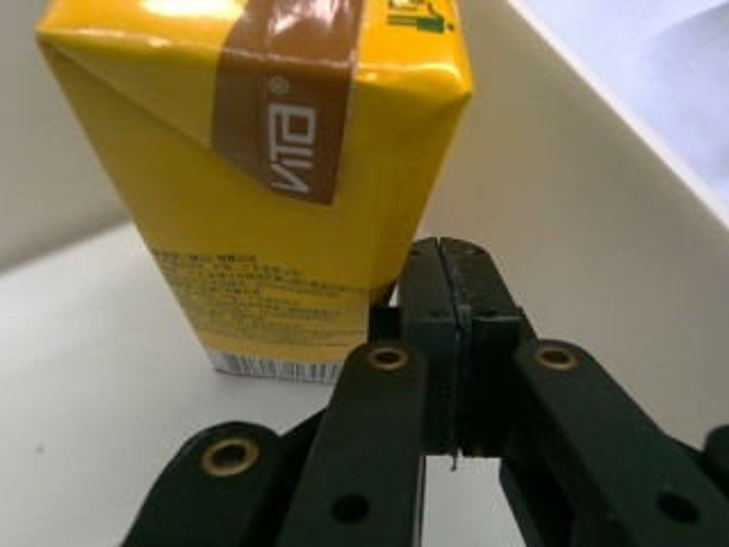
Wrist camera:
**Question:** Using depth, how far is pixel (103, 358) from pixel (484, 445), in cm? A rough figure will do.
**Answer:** Best guess: 11 cm.

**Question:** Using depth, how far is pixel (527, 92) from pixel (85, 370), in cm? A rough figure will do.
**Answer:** Best guess: 13 cm.

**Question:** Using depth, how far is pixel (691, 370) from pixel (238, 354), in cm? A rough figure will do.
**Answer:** Best guess: 10 cm.

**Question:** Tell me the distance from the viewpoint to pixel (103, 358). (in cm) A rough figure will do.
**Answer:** It's about 14 cm away.

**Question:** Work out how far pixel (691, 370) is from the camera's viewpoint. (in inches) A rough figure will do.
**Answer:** That's 4 in.

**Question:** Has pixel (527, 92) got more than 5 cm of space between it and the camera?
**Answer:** yes

